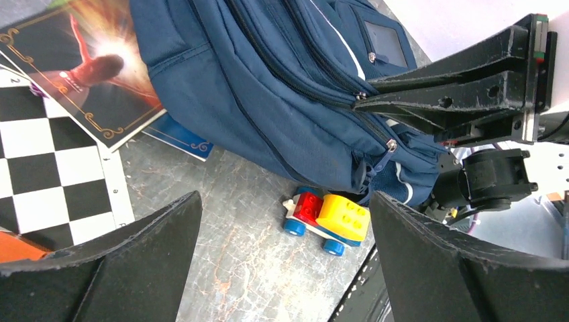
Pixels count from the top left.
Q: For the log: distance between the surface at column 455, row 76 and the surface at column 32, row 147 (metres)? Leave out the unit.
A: 0.386
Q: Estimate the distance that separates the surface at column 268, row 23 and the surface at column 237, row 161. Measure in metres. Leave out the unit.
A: 0.188
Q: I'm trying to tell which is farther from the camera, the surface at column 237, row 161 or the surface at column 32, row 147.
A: surface at column 237, row 161
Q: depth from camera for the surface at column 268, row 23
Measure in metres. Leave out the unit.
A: 0.238
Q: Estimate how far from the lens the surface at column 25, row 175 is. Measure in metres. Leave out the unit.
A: 0.278
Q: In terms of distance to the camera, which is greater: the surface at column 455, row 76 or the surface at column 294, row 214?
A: surface at column 294, row 214
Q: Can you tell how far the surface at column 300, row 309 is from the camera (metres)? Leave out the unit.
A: 0.365
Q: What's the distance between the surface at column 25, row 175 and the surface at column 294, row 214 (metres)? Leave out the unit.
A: 0.280
